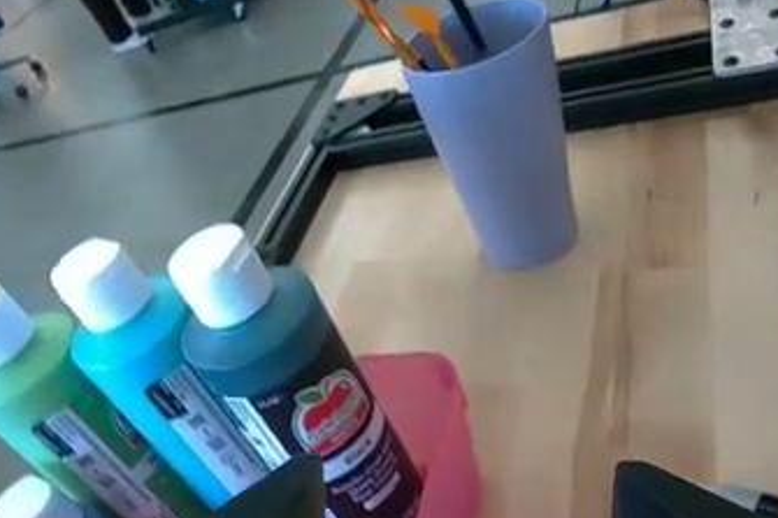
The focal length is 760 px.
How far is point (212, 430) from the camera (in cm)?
29.1
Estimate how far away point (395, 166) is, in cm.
56.7
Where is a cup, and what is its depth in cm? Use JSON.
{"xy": [500, 131], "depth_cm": 37.3}
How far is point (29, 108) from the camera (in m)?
3.98
